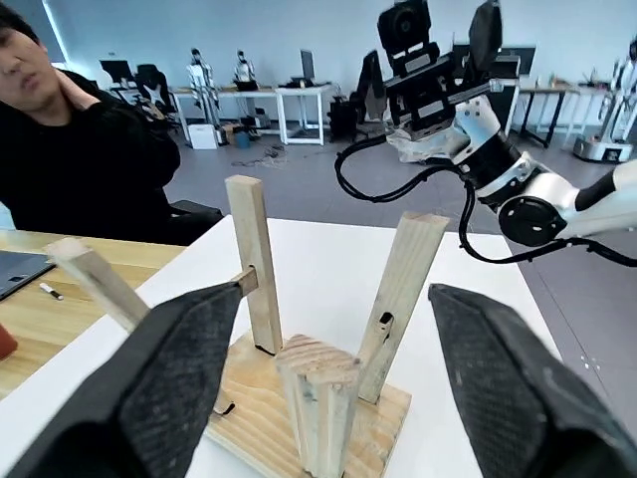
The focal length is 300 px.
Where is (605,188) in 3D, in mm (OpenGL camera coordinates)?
(263, 68, -283)

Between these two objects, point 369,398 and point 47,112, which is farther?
point 47,112

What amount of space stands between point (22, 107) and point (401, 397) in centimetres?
97.6

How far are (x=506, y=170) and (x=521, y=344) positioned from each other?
326mm

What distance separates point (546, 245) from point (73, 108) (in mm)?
1012

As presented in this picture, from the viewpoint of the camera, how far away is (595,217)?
29.5cm

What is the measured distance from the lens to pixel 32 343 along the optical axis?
1.435 ft

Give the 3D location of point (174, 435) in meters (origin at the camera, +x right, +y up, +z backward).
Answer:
(-0.031, -0.036, -0.062)

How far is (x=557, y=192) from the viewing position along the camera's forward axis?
12.34 inches

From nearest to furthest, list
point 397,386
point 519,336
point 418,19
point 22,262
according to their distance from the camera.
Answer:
point 519,336, point 418,19, point 397,386, point 22,262

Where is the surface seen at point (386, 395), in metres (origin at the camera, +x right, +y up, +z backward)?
(0.062, -0.141, -0.315)

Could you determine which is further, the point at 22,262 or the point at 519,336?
the point at 22,262

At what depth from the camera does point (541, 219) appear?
321mm

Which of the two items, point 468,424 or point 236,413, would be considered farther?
point 236,413

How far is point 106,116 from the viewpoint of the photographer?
2.490 feet

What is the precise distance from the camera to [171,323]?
0.066m

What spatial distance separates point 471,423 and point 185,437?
0.215ft

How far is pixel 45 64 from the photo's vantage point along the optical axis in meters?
0.656

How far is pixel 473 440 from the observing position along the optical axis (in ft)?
0.240

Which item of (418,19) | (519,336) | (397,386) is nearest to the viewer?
(519,336)

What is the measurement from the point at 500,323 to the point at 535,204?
1.048 ft

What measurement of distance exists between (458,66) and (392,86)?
62 mm

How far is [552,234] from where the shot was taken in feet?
1.056
